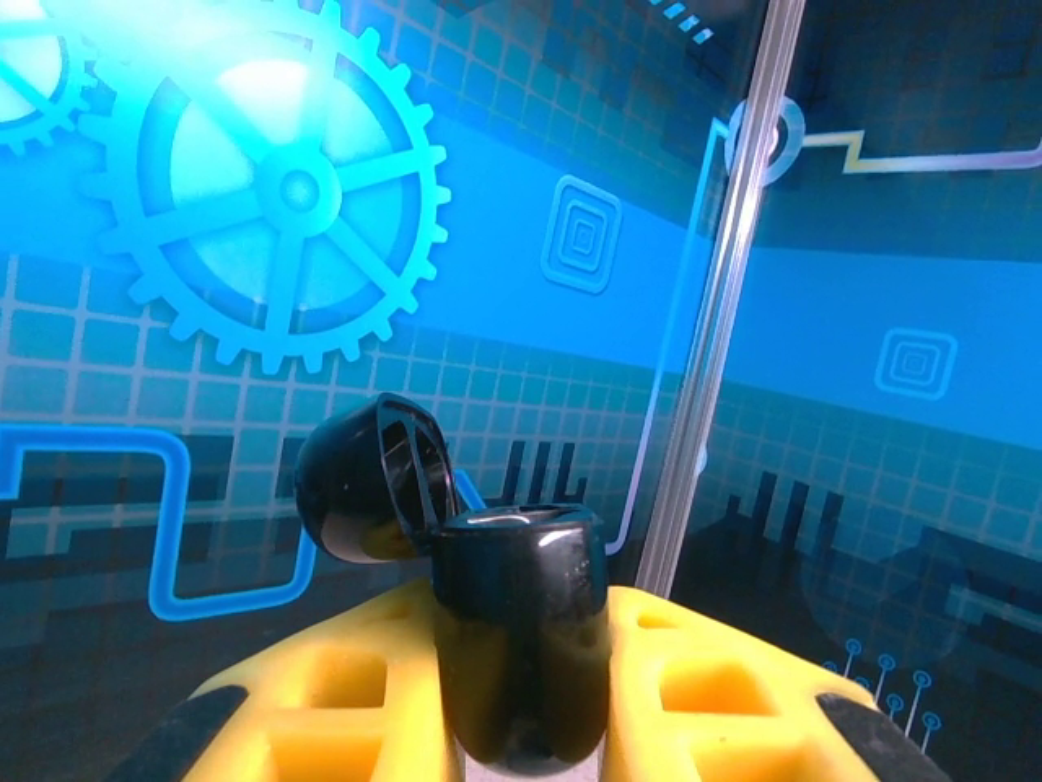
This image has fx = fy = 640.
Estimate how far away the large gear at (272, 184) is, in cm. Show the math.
Real size ≈ 26.9 cm
Edge pixels: (103, 238), (426, 136)
Size in the image = sqrt((426 - 103)^2 + (238 - 136)^2) = 339 px
Distance from the camera = focal length * real size / size in the image = 640 * 26.9 / 339 = 50.8 cm
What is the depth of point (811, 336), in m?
0.814
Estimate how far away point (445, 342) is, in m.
0.620
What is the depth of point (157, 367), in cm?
45.3
